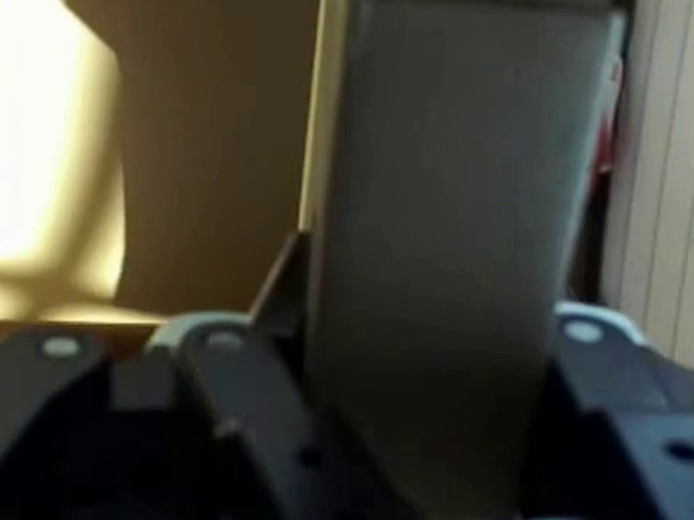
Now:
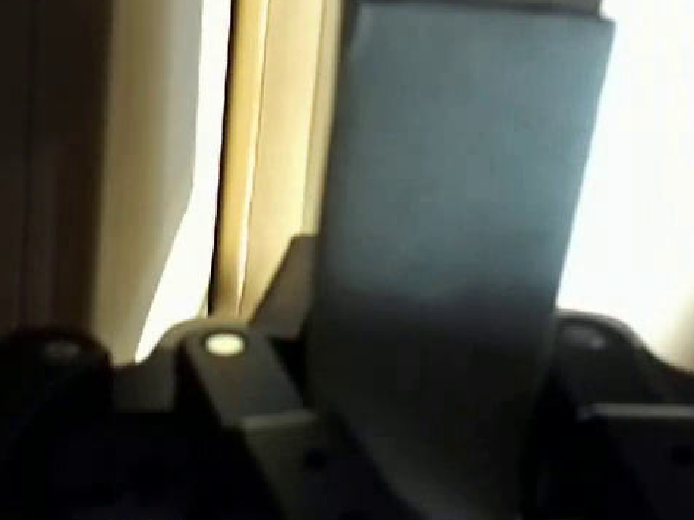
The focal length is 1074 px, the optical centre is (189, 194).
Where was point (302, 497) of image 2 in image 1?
on the gripper
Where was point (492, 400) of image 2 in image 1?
on the gripper
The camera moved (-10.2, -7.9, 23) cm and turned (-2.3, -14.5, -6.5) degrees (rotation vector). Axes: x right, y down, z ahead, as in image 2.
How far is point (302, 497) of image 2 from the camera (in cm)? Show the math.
Same point in image 1: it moves with the camera, so can't triangulate
Depth by eye ≈ 9.2 cm
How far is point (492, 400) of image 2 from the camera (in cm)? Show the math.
Same point in image 1: it moves with the camera, so can't triangulate
Depth by eye ≈ 12.3 cm
